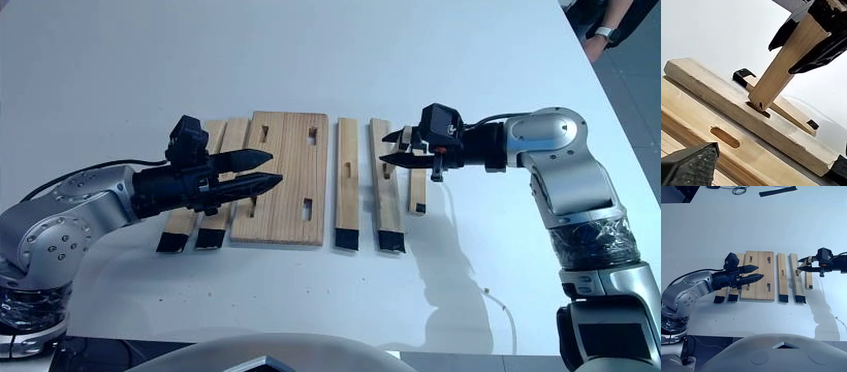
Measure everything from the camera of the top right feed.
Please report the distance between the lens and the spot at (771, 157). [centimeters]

23.2

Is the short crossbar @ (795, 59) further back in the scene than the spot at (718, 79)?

No

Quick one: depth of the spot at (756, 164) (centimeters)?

21.8

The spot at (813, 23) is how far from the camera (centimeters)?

23.4

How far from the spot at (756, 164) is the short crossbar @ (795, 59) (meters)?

0.106

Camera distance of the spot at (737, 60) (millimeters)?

394

